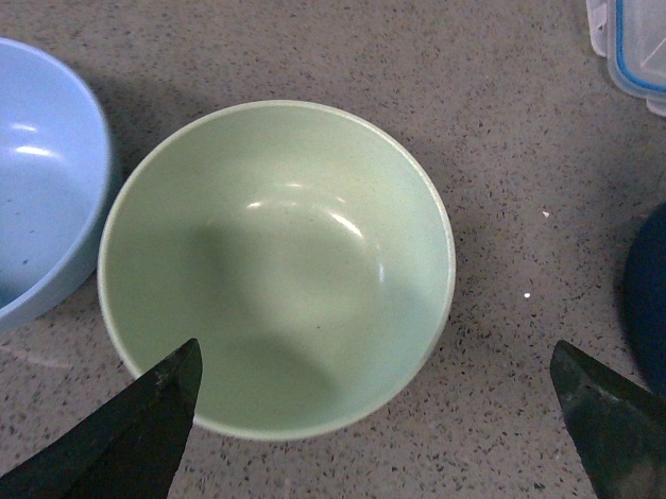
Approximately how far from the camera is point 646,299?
0.205 metres

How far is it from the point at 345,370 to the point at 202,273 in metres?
0.084

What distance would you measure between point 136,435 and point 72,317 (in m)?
0.157

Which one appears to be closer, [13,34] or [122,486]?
[122,486]

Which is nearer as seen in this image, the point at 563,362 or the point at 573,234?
the point at 563,362

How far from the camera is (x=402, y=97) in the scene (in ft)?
0.828

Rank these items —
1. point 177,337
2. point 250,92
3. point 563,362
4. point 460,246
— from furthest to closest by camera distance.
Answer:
point 250,92 → point 460,246 → point 177,337 → point 563,362

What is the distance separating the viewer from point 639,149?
252mm

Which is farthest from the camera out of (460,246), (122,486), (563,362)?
(460,246)

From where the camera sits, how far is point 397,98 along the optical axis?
0.252 m

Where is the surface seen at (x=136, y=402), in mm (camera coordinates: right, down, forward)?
(-35, 28, 75)

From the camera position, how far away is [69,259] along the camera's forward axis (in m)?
0.152

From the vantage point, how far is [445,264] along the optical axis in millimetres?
160

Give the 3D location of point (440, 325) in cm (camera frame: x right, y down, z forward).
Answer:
(3.8, 2.7, 15.1)

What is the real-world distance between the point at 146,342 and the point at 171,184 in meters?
0.065

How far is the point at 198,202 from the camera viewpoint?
7.56 inches

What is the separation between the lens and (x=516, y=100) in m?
0.257

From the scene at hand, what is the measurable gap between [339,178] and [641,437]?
0.155m

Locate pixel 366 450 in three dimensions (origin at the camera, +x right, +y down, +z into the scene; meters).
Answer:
(0.015, 0.091, 0.190)

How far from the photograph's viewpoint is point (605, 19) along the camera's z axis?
27.1cm

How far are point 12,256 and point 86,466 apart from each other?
0.633 ft

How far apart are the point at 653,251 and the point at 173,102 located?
0.885 feet

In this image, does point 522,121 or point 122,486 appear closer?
point 122,486
